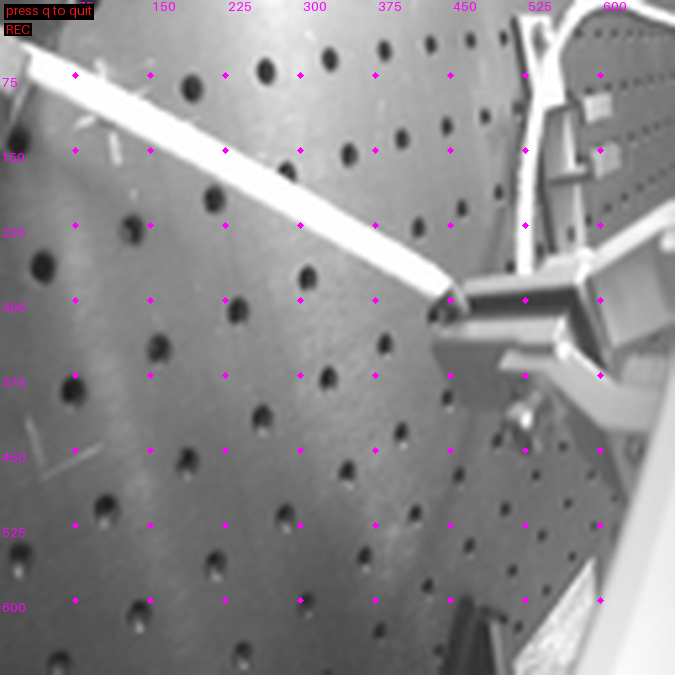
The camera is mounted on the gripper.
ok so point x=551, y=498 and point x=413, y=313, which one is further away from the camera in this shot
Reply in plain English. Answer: Measured from the camera, the farther of point x=551, y=498 and point x=413, y=313 is point x=551, y=498.
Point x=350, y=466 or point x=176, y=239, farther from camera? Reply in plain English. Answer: Out of point x=350, y=466 and point x=176, y=239, the one further from the camera is point x=350, y=466.
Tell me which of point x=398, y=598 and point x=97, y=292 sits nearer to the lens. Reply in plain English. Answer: Looking at point x=398, y=598 and point x=97, y=292, the camera sits closer to point x=97, y=292.
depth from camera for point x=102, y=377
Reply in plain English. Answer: From the lens, point x=102, y=377 is about 131mm away.
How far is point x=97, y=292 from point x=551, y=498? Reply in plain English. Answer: The 3D distance between point x=97, y=292 and point x=551, y=498 comes to 211mm.
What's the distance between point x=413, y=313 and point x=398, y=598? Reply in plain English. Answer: The distance of point x=413, y=313 from point x=398, y=598 is about 77mm.
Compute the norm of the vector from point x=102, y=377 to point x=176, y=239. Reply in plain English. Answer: Point x=102, y=377 and point x=176, y=239 sit about 34mm from each other.
